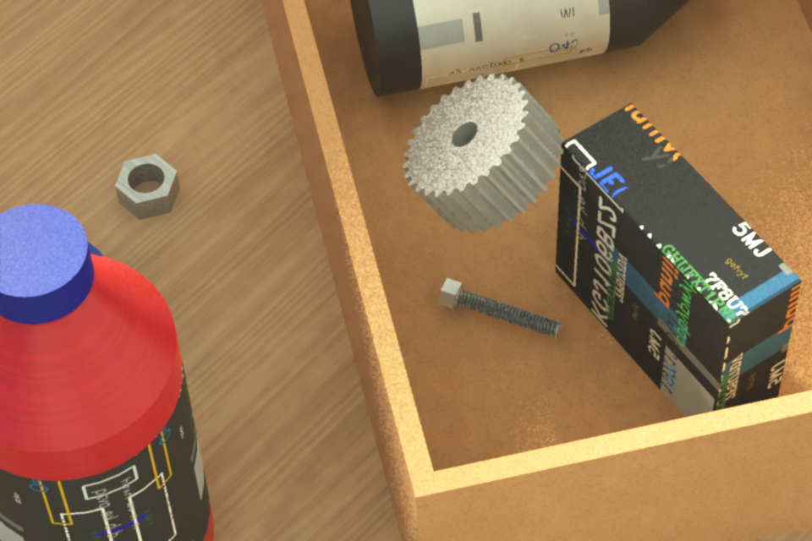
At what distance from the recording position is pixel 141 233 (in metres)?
0.802

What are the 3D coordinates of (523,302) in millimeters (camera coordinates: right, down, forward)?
(40, 11, 778)

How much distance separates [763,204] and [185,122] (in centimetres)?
20.9

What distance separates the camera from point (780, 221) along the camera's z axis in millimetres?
794

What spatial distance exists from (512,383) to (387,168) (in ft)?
0.326

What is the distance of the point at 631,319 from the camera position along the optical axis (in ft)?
2.452

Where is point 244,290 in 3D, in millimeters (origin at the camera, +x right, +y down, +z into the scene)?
(-55, 7, 787)

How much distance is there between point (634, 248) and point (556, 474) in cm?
9.0

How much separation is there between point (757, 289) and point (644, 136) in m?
0.066

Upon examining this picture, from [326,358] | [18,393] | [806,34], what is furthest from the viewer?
[806,34]

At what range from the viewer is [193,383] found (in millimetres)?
766

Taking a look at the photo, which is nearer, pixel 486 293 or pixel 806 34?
pixel 486 293

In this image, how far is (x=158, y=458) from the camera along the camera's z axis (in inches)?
25.71

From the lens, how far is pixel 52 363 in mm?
614

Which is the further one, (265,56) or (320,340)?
(265,56)

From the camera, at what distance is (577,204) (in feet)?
2.423

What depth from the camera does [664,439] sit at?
663 millimetres
